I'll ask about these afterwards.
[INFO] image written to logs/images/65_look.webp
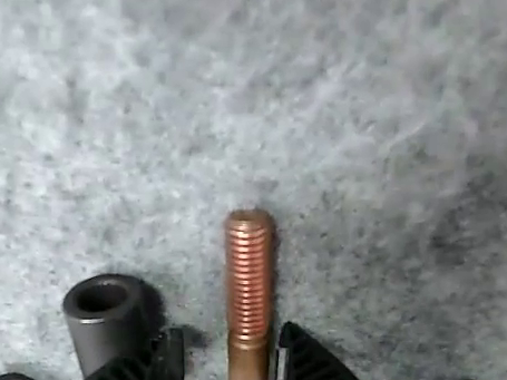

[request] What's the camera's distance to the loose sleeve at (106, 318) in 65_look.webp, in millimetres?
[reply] About 112 mm.
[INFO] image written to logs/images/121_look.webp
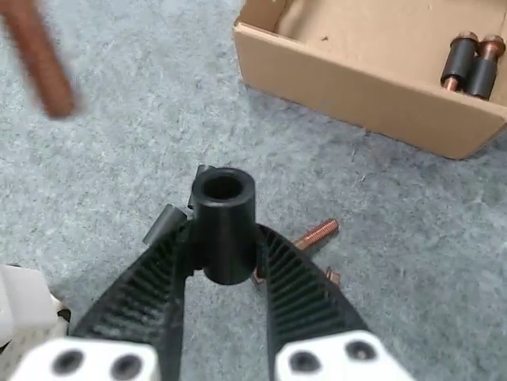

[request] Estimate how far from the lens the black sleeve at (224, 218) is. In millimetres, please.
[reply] Close to 112 mm.
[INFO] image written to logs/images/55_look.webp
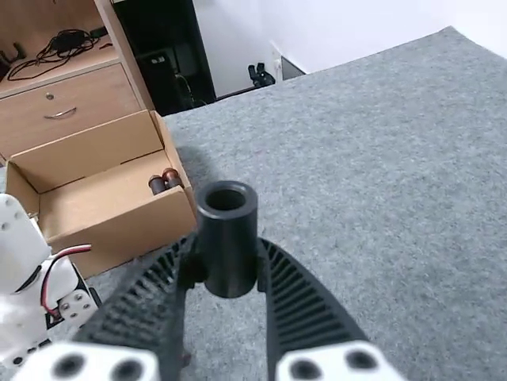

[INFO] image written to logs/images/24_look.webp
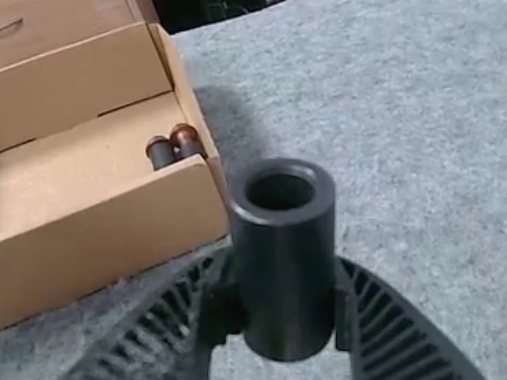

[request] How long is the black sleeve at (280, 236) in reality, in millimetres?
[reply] About 43 mm, I think.
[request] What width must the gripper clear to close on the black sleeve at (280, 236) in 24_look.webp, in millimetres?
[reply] I'd estimate 19 mm.
